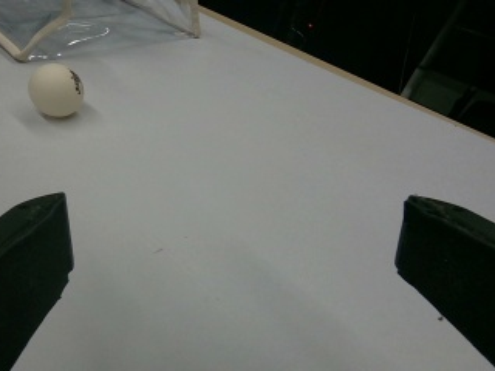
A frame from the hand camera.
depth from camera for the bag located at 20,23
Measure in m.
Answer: approx. 0.396 metres
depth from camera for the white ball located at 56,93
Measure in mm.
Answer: approx. 244 millimetres
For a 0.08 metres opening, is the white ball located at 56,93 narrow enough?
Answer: yes
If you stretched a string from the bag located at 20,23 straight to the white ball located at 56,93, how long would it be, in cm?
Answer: approx. 22.5 centimetres
